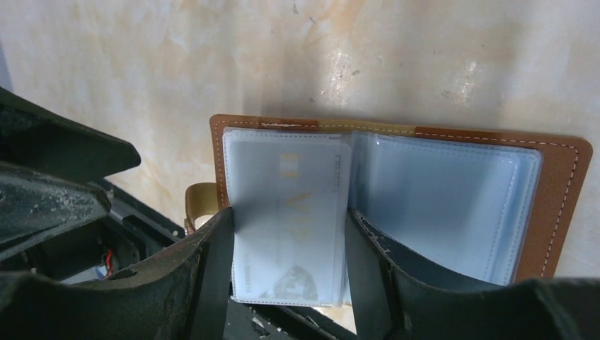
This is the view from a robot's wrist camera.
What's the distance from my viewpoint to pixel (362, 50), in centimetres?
It's roughly 14.0 cm from the lens.

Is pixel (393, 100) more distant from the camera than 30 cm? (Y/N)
N

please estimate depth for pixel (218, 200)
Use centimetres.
Somewhere near 17.0 cm.

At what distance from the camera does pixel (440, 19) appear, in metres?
0.119 m from the camera.

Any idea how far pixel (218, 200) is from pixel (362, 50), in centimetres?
I'd say 10.7 cm.

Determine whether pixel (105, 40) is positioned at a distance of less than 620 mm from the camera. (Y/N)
Y

